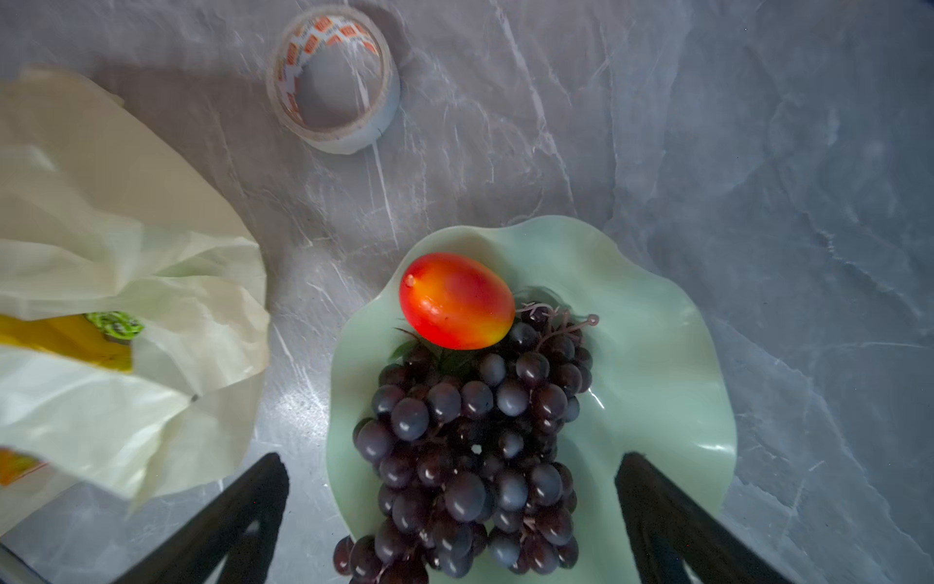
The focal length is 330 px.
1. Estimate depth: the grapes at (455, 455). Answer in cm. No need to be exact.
18
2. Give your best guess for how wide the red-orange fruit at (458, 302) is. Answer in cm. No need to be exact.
5
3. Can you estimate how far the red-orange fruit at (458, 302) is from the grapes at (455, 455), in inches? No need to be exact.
3
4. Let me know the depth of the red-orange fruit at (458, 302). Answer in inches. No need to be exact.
6
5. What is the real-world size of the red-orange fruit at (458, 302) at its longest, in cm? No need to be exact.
7
